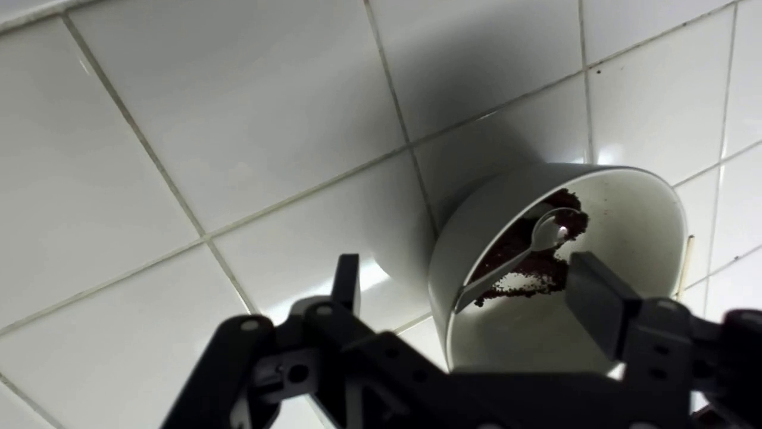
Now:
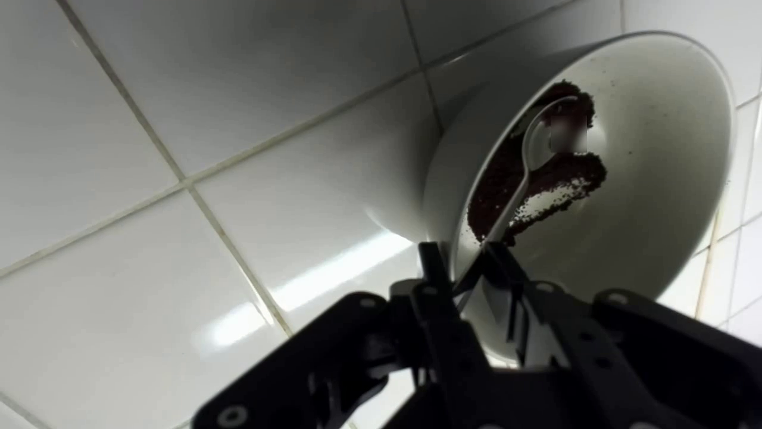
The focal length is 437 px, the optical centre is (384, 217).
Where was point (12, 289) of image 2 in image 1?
[57, 322]
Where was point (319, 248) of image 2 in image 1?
[316, 291]
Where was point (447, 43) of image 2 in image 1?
[431, 125]
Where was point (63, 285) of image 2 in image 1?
[99, 319]
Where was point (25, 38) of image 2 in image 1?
[88, 128]
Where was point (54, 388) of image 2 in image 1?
[82, 405]
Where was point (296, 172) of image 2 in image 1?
[298, 229]
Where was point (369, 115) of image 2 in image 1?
[363, 183]
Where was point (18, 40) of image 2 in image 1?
[83, 130]
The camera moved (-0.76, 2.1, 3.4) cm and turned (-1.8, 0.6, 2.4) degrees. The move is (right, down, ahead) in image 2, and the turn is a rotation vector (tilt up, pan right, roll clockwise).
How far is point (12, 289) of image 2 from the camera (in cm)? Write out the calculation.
In image 1: (57, 322)
Lens distortion: small
Corrected for the turn = (57, 322) rotated by (1.8, -0.6, -2.4) degrees = (57, 322)
Parallax in x = 57 − 12 = 45 px
Pixels from centre = 57 − 384 = -327 px
Depth = (focal length × move right − pixels from centre × move ahead) ÷ parallax = (437 × (-0.76) − (-327) × 3.4) ÷ 45 = (-332.12 − (-1111.8)) ÷ 45 = 779.68 ÷ 45 = 17.3 cm
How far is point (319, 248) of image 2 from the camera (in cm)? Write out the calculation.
In image 1: (316, 291)
Lens distortion: small
Corrected for the turn = (316, 291) rotated by (1.8, -0.6, -2.4) degrees = (315, 280)
Parallax in y = 280 − 248 = 32 px
Pixels from centre = 280 − 217 = 63 px
Depth = (focal length × move down − pixels from centre × move ahead) ÷ parallax = (437 × 2.1 − 63 × 3.4) ÷ 32 = (917.7 − 214.2) ÷ 32 = 703.5 ÷ 32 = 22.0 cm
